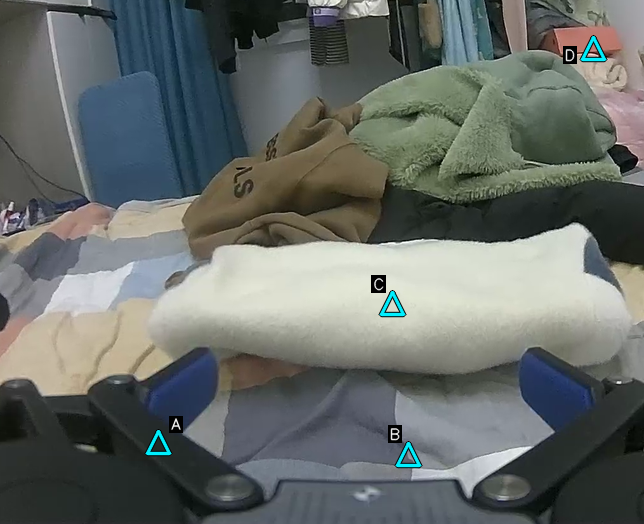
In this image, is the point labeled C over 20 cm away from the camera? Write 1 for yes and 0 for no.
1

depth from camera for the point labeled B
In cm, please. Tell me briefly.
The point labeled B sits about 35.8 cm away.

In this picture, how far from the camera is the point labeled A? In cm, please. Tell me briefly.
Its depth is about 7.1 cm.

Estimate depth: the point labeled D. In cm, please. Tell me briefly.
Roughly 173.7 cm from the viewpoint.

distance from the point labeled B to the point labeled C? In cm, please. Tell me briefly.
That's roughly 13.2 cm.

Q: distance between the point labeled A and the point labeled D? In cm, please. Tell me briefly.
Estimated: 231.9 cm.

